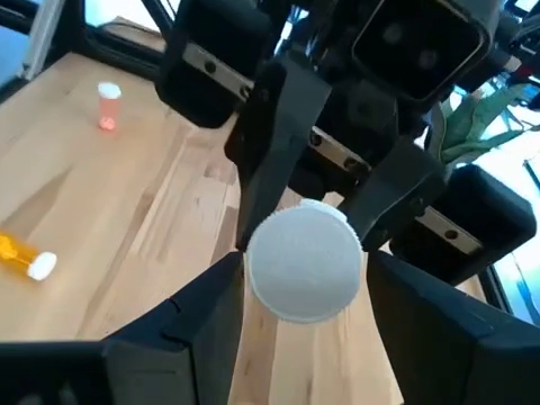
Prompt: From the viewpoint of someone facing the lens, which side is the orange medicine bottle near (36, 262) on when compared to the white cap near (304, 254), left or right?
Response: right

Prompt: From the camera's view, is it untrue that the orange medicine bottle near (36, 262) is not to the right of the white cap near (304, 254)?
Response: no

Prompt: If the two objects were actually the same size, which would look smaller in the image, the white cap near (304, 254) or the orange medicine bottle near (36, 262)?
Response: the orange medicine bottle

